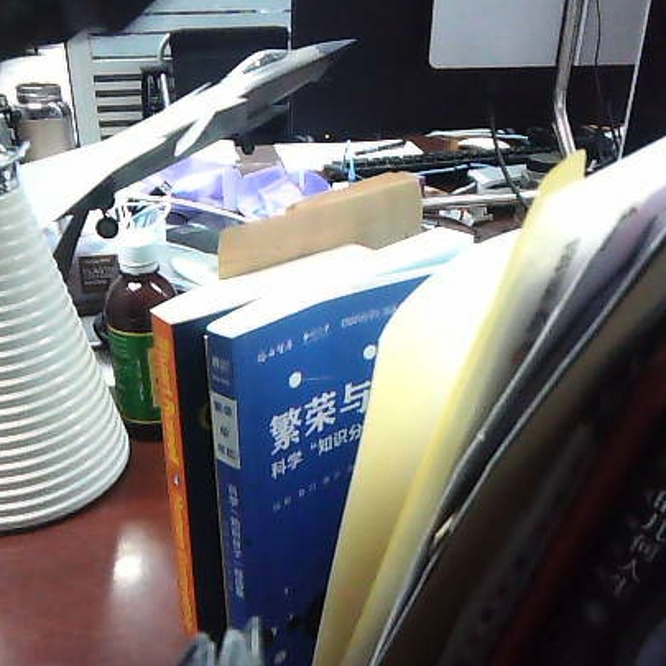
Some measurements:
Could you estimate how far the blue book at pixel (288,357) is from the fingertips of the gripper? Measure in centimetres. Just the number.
23.2

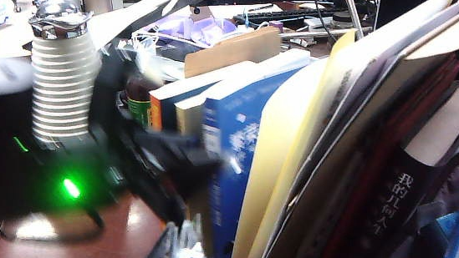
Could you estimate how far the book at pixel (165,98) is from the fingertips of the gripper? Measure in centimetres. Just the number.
27.8

